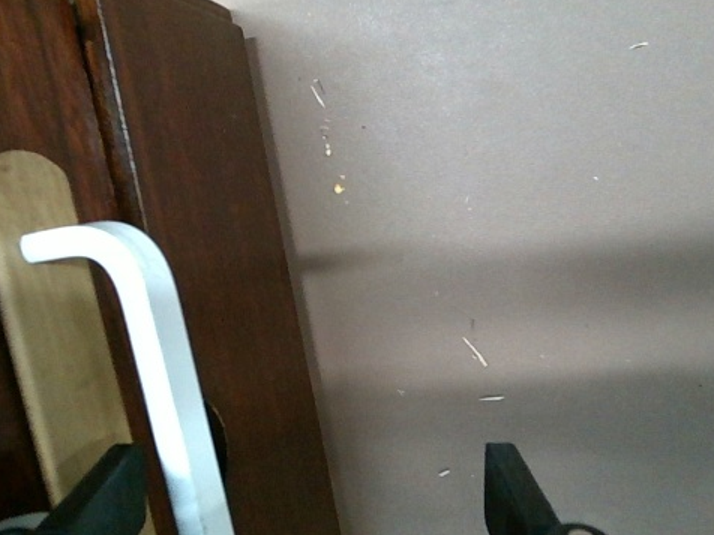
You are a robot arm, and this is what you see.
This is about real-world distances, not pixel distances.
the spot at (17,161) to the spot at (92,429) straight line: 7.2 cm.
the spot at (92,429) depth (from camera): 15.4 cm.
spatial distance the spot at (624,487) to the spot at (507,445): 16.0 cm.
camera depth of the spot at (59,283): 15.0 cm.
point-to-point distance the spot at (59,283)–the spot at (327,306): 15.6 cm.
the spot at (624,487) depth (from camera): 27.0 cm.
the spot at (576,450) z distance from camera: 27.3 cm.
the spot at (327,306) distance to camera: 29.2 cm.
